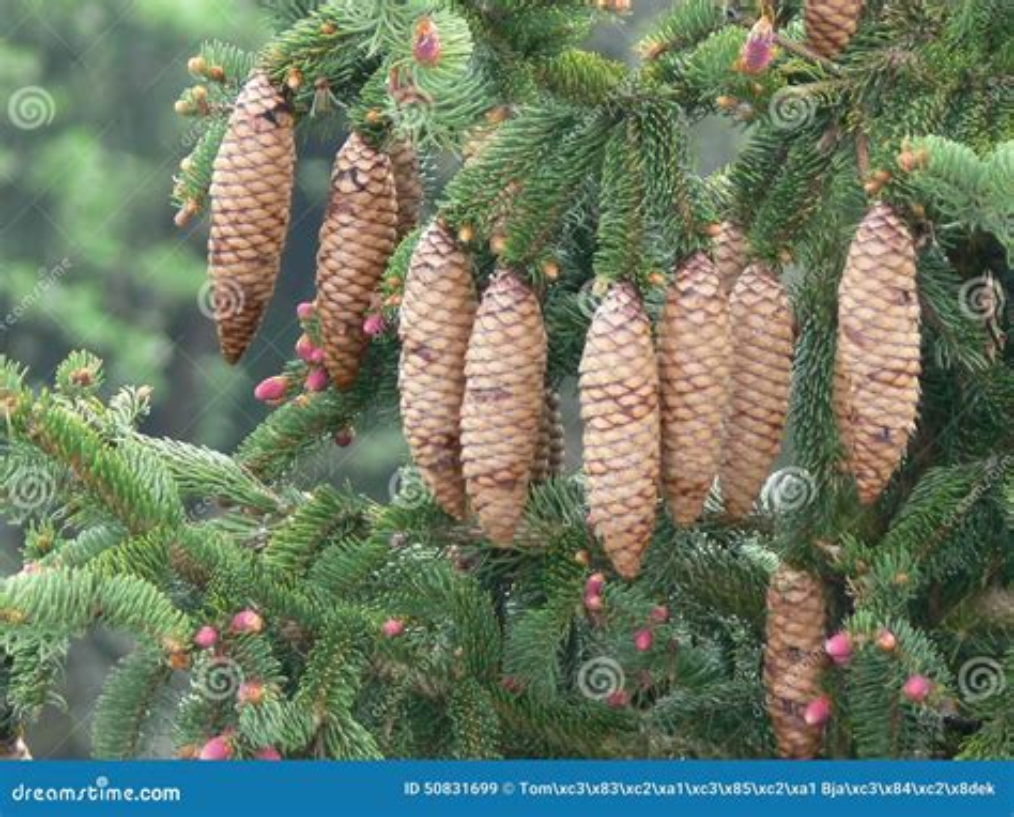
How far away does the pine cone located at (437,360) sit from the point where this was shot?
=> About 4 ft
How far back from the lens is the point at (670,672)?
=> About 5 ft
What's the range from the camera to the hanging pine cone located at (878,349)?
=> About 4 ft
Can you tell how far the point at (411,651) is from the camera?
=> About 5 ft
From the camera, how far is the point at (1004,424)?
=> About 5 ft
